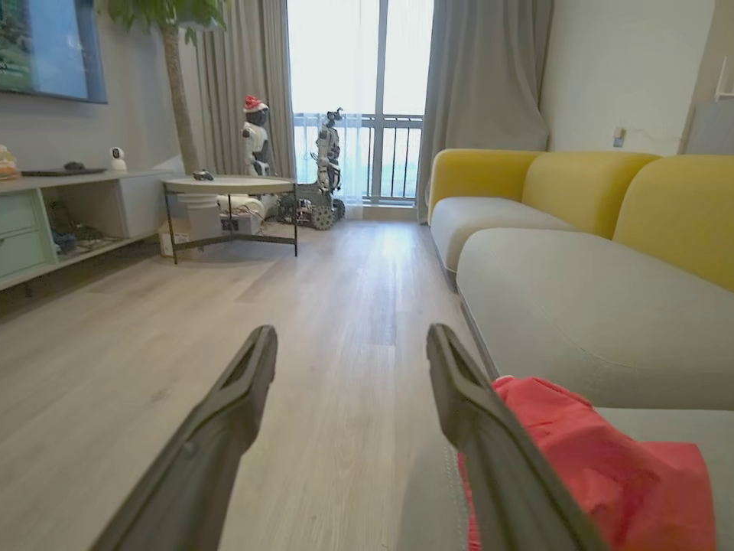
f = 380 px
Along the camera's viewing axis, the spot at pixel column 165, row 216 is 2.2 meters out.
Measured point to point, the spot at pixel column 31, row 357 and the spot at pixel column 165, row 216 are 1.2 meters apart.
From the viewpoint of this photo, the spot at pixel column 31, row 357 is 1.2 meters away.
distance from the spot at pixel column 492, row 191 to the spot at pixel column 49, row 146 is roughly 2.7 meters
From the lens, the spot at pixel column 208, row 141 is about 3.4 meters away.
Out of the spot at pixel column 492, row 191 and the spot at pixel column 49, row 146, closest to the camera is the spot at pixel column 49, row 146.
